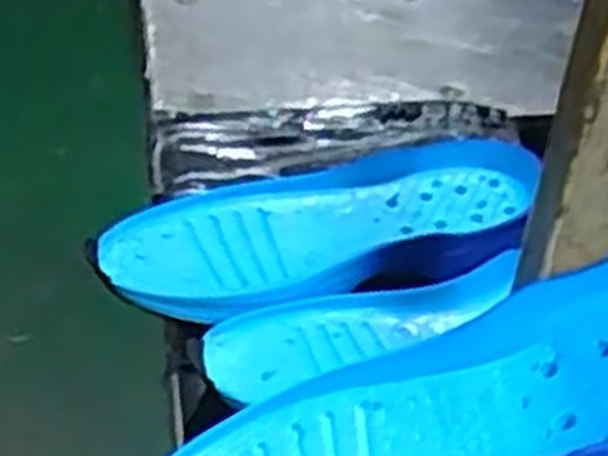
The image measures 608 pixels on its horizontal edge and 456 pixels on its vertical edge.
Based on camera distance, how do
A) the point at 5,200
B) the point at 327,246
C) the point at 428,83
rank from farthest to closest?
the point at 5,200, the point at 428,83, the point at 327,246

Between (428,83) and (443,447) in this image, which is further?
(428,83)

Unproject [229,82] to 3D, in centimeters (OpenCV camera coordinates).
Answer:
(-4.9, -9.7, 76.3)

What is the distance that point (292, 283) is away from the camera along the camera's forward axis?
58.9 cm

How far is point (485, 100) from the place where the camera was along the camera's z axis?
29.94 inches

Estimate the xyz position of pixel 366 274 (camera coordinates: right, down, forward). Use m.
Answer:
(0.033, 0.025, 0.601)

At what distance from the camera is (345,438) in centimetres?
43.2

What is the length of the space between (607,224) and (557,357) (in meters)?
0.050

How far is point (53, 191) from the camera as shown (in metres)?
1.702

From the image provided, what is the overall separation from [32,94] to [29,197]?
26.3 centimetres

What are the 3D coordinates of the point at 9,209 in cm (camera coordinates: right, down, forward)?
(-44.6, -2.6, 173.7)

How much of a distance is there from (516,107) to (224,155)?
0.679 ft

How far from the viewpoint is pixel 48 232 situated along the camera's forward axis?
1692mm

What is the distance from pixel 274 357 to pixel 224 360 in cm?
2.5

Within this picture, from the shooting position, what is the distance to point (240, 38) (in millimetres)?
807

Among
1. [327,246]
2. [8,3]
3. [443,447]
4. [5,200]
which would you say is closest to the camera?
[443,447]

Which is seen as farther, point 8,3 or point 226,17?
point 8,3

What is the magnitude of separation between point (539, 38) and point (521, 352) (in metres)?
0.478

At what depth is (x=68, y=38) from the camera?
199.7 cm

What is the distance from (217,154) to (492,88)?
20.8 centimetres

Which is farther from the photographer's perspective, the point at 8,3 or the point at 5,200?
the point at 8,3

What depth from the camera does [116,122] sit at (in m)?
1.828

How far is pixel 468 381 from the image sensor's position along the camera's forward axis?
41.6cm
